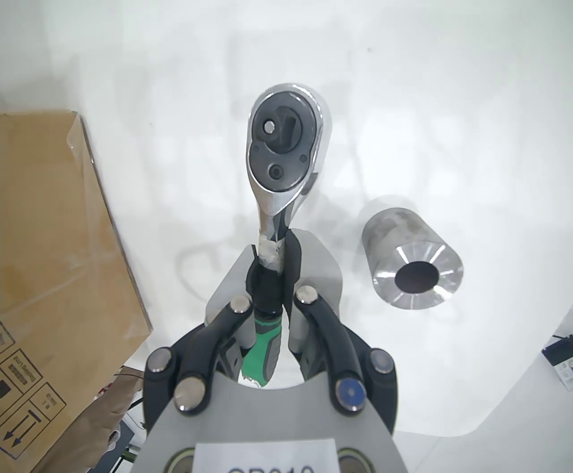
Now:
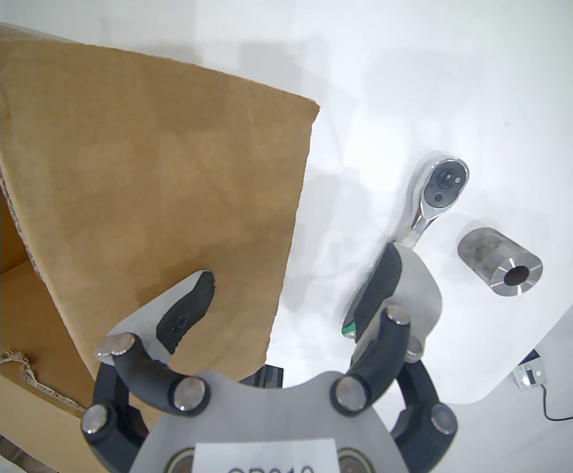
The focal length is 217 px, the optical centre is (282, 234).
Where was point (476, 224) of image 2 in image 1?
[378, 205]
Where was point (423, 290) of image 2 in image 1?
moved
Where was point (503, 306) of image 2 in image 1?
[460, 317]
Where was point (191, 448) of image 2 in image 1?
on the gripper
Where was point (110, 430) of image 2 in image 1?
on the gripper
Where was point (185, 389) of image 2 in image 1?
on the gripper
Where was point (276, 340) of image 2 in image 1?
hidden
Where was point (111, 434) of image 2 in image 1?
on the gripper
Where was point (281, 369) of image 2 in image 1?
hidden
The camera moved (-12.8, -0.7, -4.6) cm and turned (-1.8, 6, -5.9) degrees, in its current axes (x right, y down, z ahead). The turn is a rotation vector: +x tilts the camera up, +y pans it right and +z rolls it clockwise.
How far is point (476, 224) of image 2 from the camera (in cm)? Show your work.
Match in image 1: (378, 205)
Lens distortion: too large to triangulate
Depth by eye ≈ 18.6 cm
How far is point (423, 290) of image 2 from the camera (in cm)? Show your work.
Match in image 1: it moved, so can't triangulate
Depth by eye ≈ 8.1 cm
